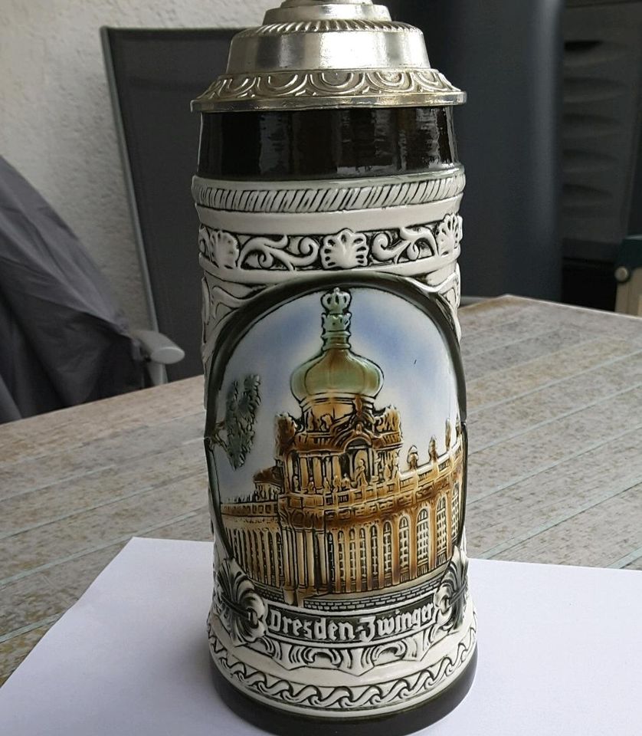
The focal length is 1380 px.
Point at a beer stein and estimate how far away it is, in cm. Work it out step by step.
Location: (332, 376)
Edges: (321, 5), (342, 730)
Apparent size = √((342 − 321)² + (730 − 5)²) = 725 px
True size ≈ 23.5 cm
Distance = focal length × true size / apparent size = 1380 × 23.5 / 725 = 44.7 cm
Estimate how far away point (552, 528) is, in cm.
61.1
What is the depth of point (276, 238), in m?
0.436
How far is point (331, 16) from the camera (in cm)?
43.4
